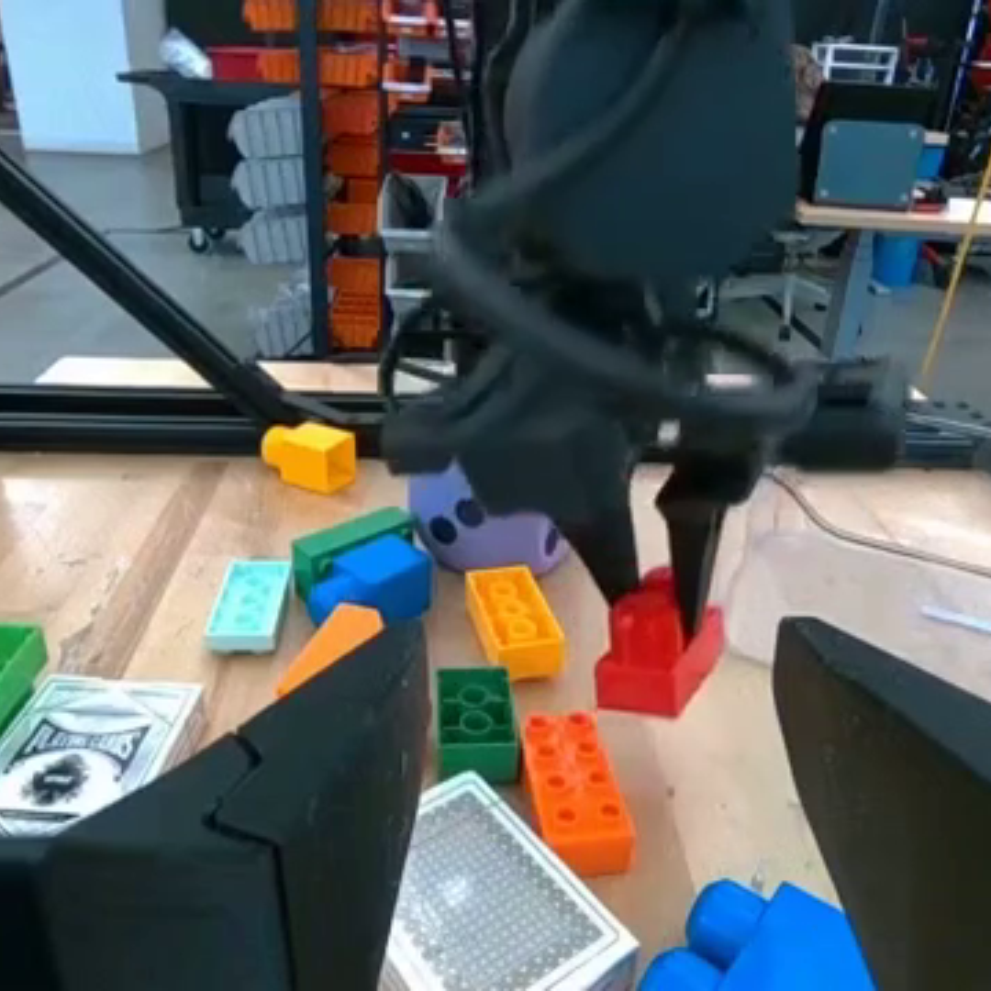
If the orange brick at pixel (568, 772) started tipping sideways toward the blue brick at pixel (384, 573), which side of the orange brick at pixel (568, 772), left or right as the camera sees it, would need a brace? Left
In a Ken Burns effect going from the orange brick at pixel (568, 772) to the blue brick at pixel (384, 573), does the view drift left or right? Left
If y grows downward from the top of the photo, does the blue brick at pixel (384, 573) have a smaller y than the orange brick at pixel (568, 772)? Yes
